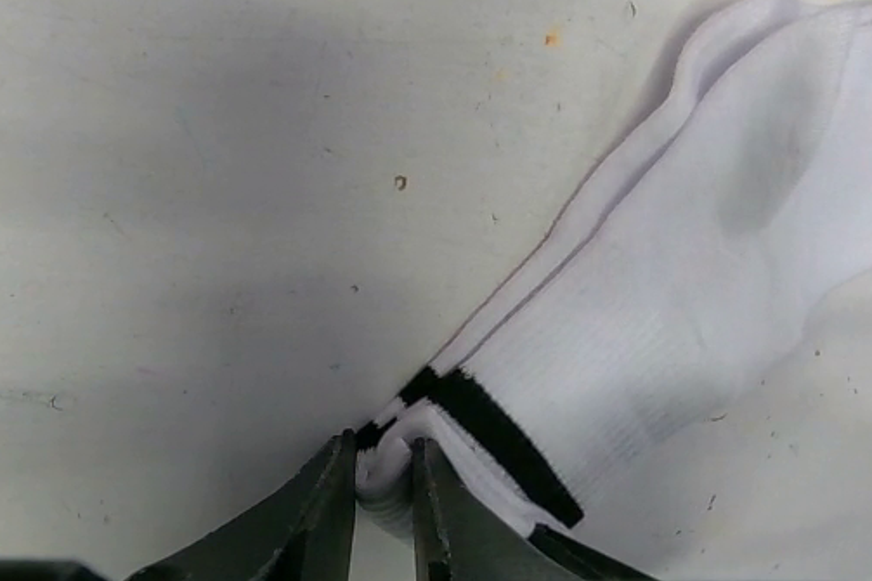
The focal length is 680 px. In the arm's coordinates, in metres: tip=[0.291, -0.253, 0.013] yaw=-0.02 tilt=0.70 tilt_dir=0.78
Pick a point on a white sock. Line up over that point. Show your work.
White sock: at (813, 170)
Spot straight below the gripper: (375, 445)
Gap right in the picture ≈ 0.133 m
Gap up in the picture ≈ 0.053 m
Picture right, in the arm's axes = (cos(yaw), sin(yaw)) = (cos(-0.02), sin(-0.02)) = (1.000, -0.020)
Picture up, in the arm's axes = (-sin(yaw), cos(yaw)) = (0.020, 1.000)
Move = gap right × picture right + gap up × picture up = 0.133 × (1.000, -0.020) + 0.053 × (0.020, 1.000) = (0.134, 0.050) m
New position = tip + move = (0.291, -0.253) + (0.134, 0.050) = (0.425, -0.203) m
Length of the move = √(0.134² + 0.050²) = 0.143 m
Already lined up (within 0.02 m)? 0.143 ≥ 0.02, so no
